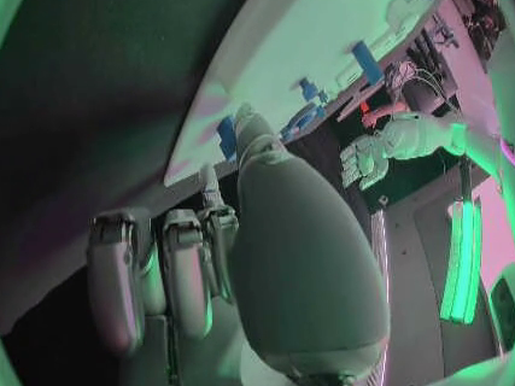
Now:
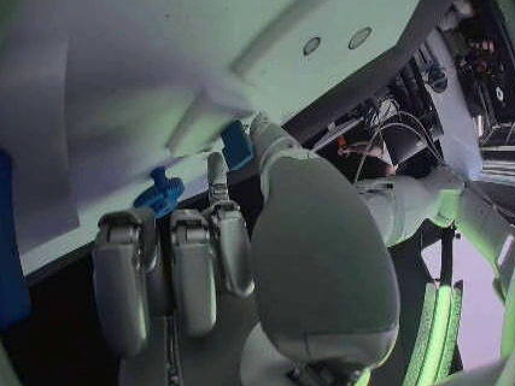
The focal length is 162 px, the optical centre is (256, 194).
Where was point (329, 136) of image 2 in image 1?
[354, 103]
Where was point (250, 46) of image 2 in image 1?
[374, 42]
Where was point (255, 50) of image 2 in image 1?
[376, 44]
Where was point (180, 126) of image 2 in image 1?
[347, 66]
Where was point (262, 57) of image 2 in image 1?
[377, 46]
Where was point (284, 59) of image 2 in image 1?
[380, 47]
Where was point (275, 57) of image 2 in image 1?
[379, 46]
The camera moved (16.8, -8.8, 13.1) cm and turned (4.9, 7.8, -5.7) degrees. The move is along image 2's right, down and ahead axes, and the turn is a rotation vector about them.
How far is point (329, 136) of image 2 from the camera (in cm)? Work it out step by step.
In image 1: (354, 103)
Lens distortion: too large to triangulate
Depth by eye ~ 143.2 cm
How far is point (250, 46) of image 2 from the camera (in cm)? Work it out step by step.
In image 1: (374, 42)
Lens distortion: too large to triangulate
Depth by eye ~ 6.6 cm
